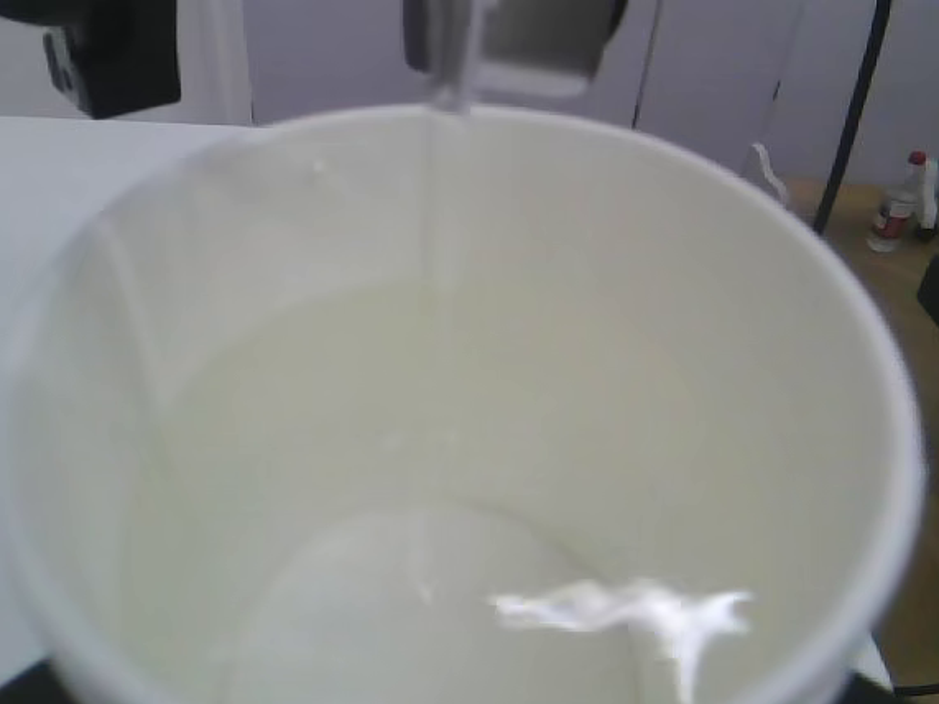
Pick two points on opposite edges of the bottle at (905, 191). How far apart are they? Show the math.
True size ≈ 20.0 cm
Edge pixels: (876, 251), (924, 154)
Size in the image = √((924 - 876)² + (251 - 154)²) = 108 px
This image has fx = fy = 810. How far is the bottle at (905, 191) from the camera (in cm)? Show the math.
Depth = focal length · true size / size in the image = 810 · 20.0 / 108 = 150.0 cm
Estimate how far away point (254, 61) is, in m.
1.32
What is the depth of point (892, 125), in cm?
143.4
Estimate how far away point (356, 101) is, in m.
1.35
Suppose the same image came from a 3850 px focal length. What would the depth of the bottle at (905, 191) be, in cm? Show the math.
Depth = focal length · true size / size in the image = 3850 · 20.0 / 108 = 713.0 cm
